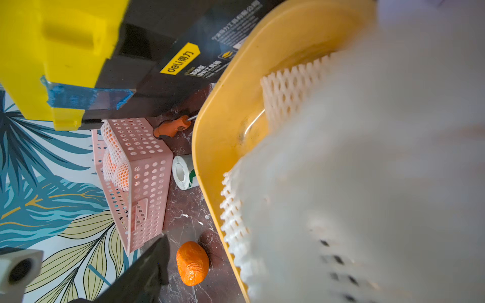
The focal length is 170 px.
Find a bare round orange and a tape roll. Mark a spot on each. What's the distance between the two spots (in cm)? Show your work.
Bare round orange: pixel (192, 259), depth ≈ 28.3 cm
Tape roll: pixel (182, 164), depth ≈ 26.8 cm
Difference in the image plane ≈ 14.9 cm
Depth difference = 28.3 - 26.8 = 1.5 cm
Distance = √(difference in the image plane² + depth difference²) = √(14.9² + 1.5²) = 15.0 cm
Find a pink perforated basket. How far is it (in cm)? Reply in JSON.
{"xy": [137, 206], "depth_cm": 32.5}
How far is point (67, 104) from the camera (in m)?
0.158
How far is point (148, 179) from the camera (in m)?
0.318
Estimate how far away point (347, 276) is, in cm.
6.7
